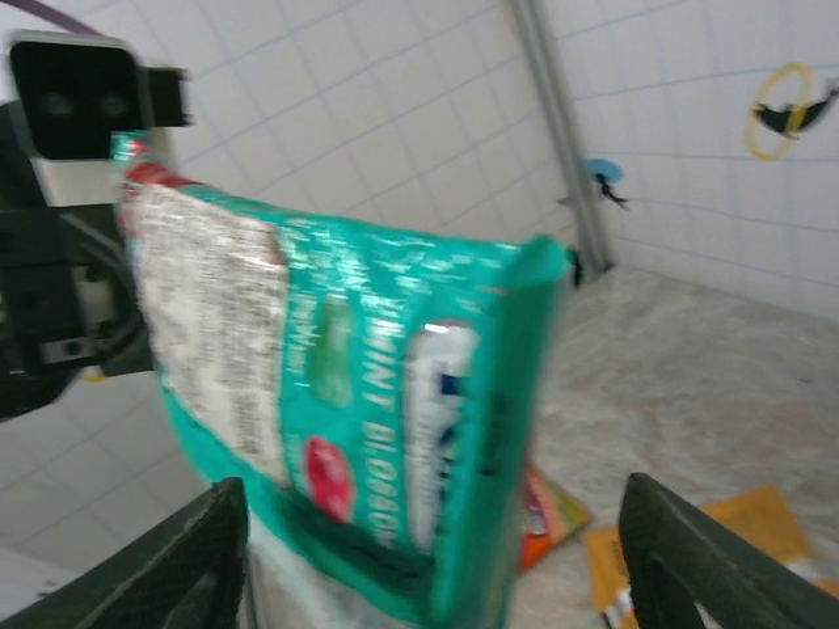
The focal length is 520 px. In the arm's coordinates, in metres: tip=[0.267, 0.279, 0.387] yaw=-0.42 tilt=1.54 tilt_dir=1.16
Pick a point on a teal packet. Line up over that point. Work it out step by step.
Teal packet: at (348, 363)
Where the gripper would land: (435, 502)
Error right in the picture ≈ 0.002 m
Error up in the picture ≈ -0.004 m
Picture right, in the arm's axes = (cos(yaw), sin(yaw)) = (cos(-0.42), sin(-0.42)) = (0.913, -0.408)
Picture up, in the arm's axes = (-sin(yaw), cos(yaw)) = (0.408, 0.913)
Move = error right × picture right + error up × picture up = 0.002 × (0.913, -0.408) + (-0.004) × (0.408, 0.913) = (0.000, -0.004) m
Goal = tip + move = (0.267, 0.279) + (0.000, -0.004) = (0.267, 0.275) m
Length of the move = √(0.000² + (-0.004)²) = 0.004 m
Already lined up (within 0.02 m)? 0.004 < 0.02, so yes
